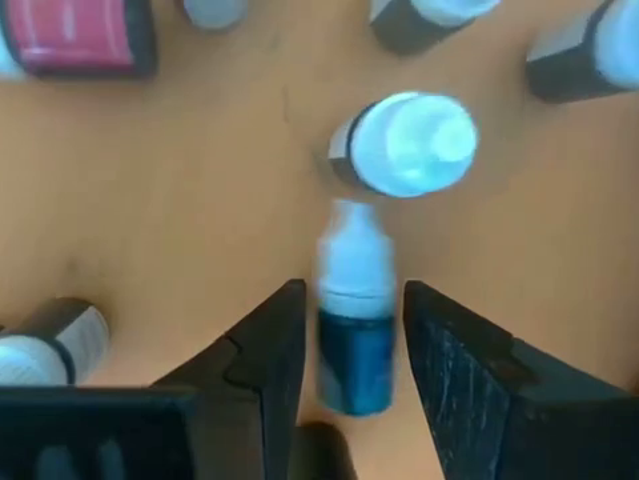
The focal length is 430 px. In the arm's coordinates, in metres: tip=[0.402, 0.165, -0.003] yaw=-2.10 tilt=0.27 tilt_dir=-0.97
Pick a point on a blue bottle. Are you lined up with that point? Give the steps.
Blue bottle: pixel (357, 286)
Going straight down, the gripper lands at: (351, 312)
Gap right in the picture ≈ -0.001 m
Gap up in the picture ≈ 0.009 m
Picture right, in the arm's axes = (cos(yaw), sin(yaw)) = (cos(-2.10), sin(-2.10)) = (-0.505, -0.863)
Picture up, in the arm's axes = (-sin(yaw), cos(yaw)) = (0.863, -0.505)
Move = gap right * picture right + gap up * picture up = -0.001 * (-0.505, -0.863) + 0.009 * (0.863, -0.505) = (0.008, -0.004) m
Goal = tip + move = (0.402, 0.165) + (0.008, -0.004) = (0.410, 0.161) m
Distance to move = sqrt(0.008^2 + (-0.004)^2) = 0.009 m
Lined up (within 0.02 m)? 0.009 < 0.02, so yes
